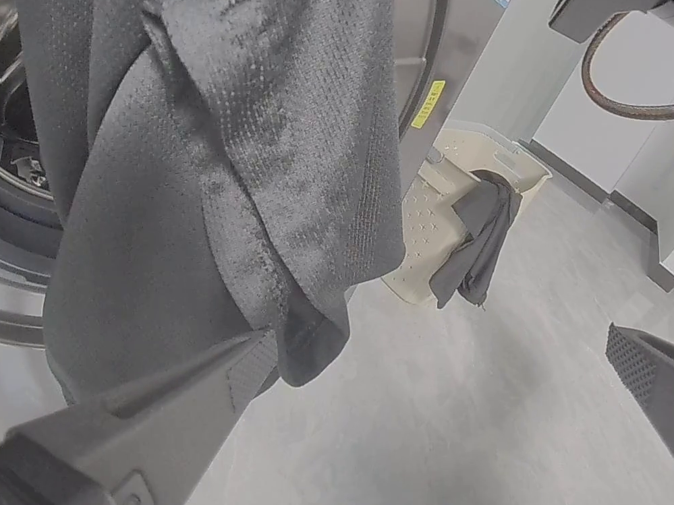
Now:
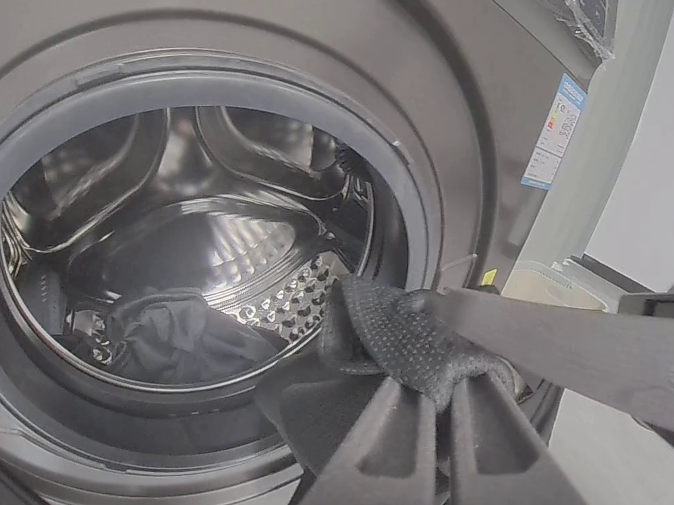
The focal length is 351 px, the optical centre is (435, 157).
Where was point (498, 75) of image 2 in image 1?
out of view
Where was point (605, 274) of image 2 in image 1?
[552, 163]
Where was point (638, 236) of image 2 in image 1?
[586, 129]
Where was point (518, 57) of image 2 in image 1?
out of view
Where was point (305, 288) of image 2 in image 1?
hidden
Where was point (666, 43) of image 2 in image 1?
out of view
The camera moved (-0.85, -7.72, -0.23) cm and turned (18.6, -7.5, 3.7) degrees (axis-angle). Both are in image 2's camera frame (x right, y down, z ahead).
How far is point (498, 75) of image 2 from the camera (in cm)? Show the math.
Same point in image 1: out of view, so can't triangulate
Depth ≈ 24.6 cm
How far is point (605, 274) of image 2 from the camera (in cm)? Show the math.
Same point in image 1: (552, 163)
Lens distortion: too large to triangulate
Depth ≈ 228.7 cm
